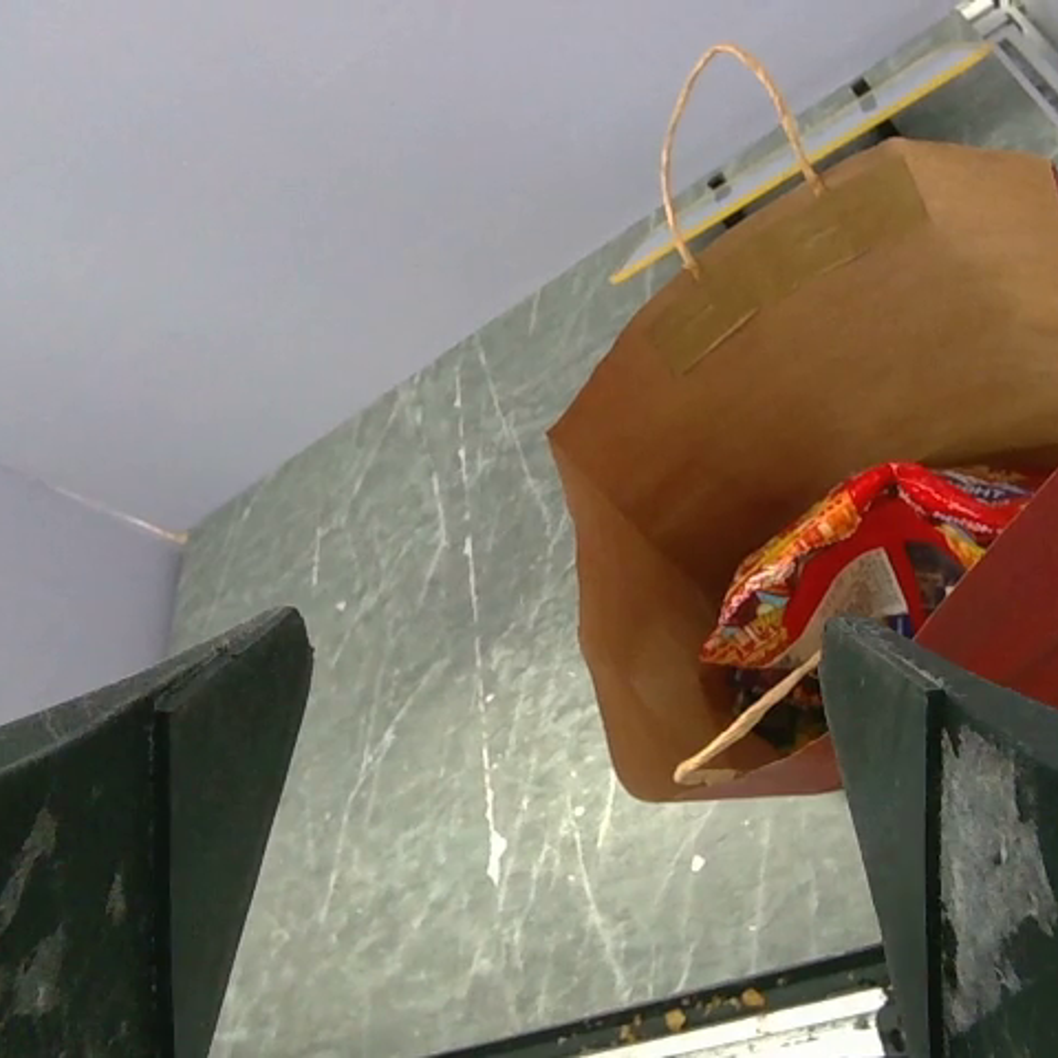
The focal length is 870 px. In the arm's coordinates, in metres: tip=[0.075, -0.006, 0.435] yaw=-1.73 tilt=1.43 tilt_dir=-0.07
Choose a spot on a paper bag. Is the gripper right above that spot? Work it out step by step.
Paper bag: at (924, 307)
Where the gripper would land: (1051, 889)
Gap right in the image ≈ 0.031 m (as if seen from straight overhead; perspective puts the point's pixel left of the landing spot)
Gap up in the image ≈ 0.271 m
Image right, in the arm's axes = (cos(yaw), sin(yaw)) = (cos(-1.73), sin(-1.73)) = (-0.159, -0.987)
Image up, in the arm's axes = (-sin(yaw), cos(yaw)) = (0.987, -0.159)
Move = gap right · image right + gap up · image up = 0.031 · (-0.159, -0.987) + 0.271 · (0.987, -0.159) = (0.263, -0.074) m
Target = tip + move = (0.075, -0.006) + (0.263, -0.074) = (0.338, -0.080) m
Distance to move = √(0.263² + (-0.074)²) = 0.273 m
Lined up (within 0.02 m)? 0.273 ≥ 0.02, so no
